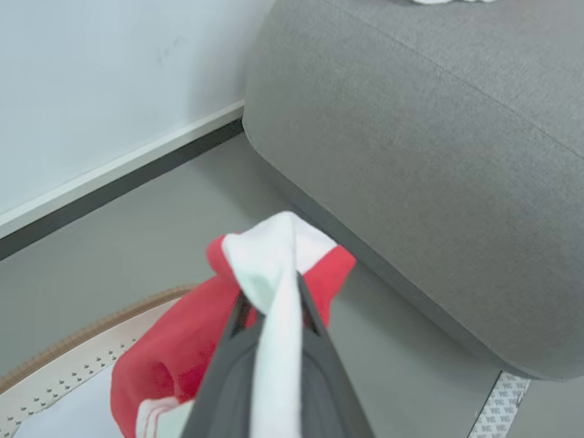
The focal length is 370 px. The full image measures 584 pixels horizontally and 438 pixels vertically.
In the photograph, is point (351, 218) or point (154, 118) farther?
point (154, 118)

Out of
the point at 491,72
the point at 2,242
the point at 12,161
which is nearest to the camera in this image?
the point at 491,72

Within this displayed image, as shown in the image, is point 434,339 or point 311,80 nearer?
point 311,80

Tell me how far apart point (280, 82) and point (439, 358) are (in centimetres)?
44.2

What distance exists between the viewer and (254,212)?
648mm

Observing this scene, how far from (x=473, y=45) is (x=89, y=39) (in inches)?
16.25

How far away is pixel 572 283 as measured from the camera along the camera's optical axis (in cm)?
34.9

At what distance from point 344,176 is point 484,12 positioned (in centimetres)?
21.7

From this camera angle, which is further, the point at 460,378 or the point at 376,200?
the point at 460,378

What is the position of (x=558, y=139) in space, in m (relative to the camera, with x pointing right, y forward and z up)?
(0.230, 0.338, 0.069)

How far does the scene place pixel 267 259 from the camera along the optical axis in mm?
93

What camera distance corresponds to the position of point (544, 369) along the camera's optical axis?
42.2 centimetres

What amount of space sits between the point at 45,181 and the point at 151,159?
166mm

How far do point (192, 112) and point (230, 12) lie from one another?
6.39 inches

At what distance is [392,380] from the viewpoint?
50.4 cm

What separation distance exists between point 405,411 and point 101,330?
0.392m

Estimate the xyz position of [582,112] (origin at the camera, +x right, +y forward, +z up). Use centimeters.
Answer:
(25.4, 34.2, 9.3)

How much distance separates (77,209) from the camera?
1.815 ft

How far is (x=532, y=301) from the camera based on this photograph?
38.2cm

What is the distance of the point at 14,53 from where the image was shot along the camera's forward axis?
1.217ft

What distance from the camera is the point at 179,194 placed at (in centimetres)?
64.0

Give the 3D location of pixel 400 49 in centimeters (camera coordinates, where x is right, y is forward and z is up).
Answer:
(10.7, 38.9, 16.8)

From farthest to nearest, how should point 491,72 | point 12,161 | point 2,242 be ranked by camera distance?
point 2,242, point 12,161, point 491,72
